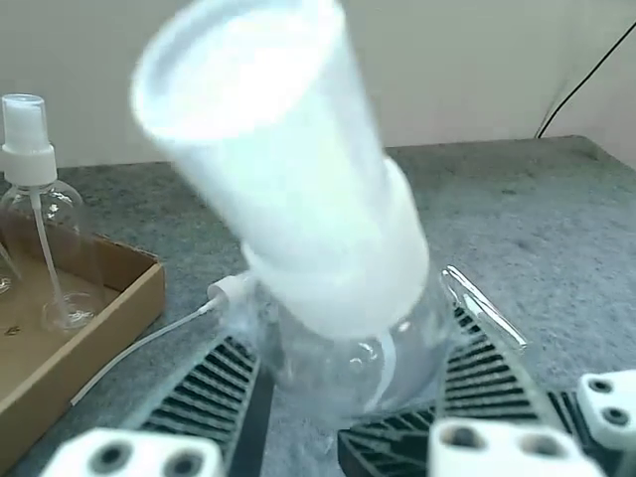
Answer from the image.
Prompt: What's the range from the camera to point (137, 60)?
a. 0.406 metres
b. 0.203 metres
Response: a.

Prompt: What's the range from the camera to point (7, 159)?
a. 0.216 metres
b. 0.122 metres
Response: a.

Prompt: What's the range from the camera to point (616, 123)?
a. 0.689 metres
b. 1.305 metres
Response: a.

